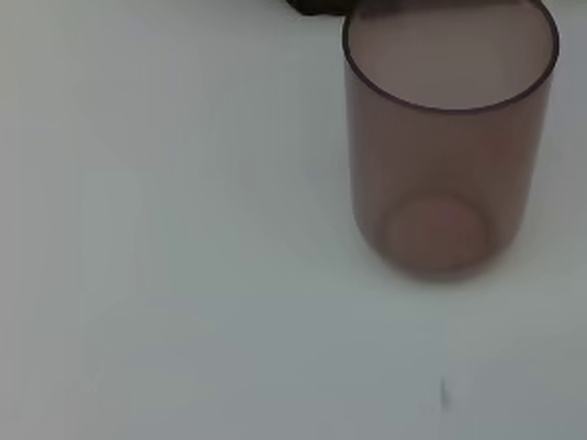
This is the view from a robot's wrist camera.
depth at the translucent pinkish cup at (452, 114) (centimeters) ... 35
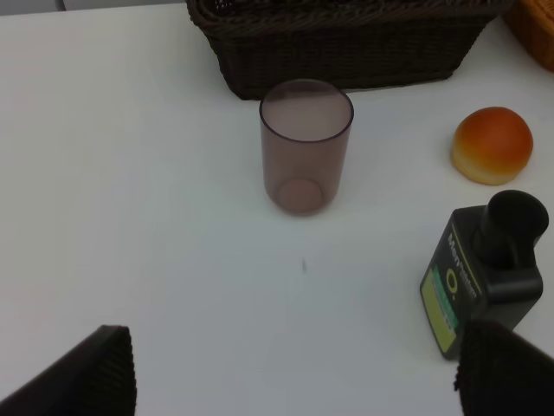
depth at the surface at (357, 53) (centimeters) ... 48
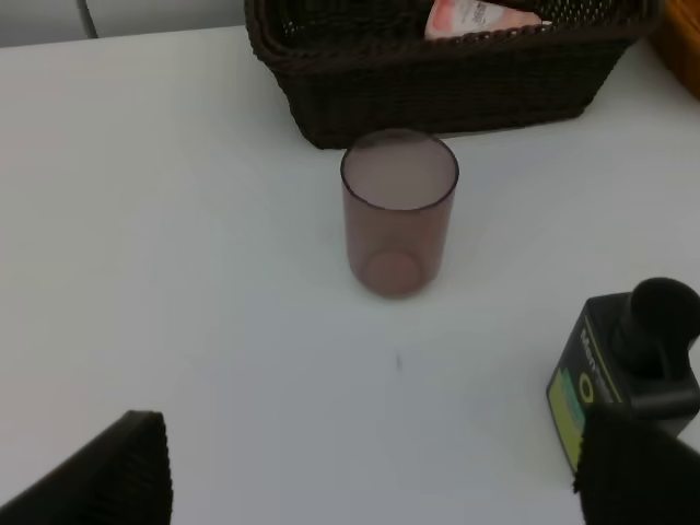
depth at the cup at (399, 211) (centimeters) ... 35
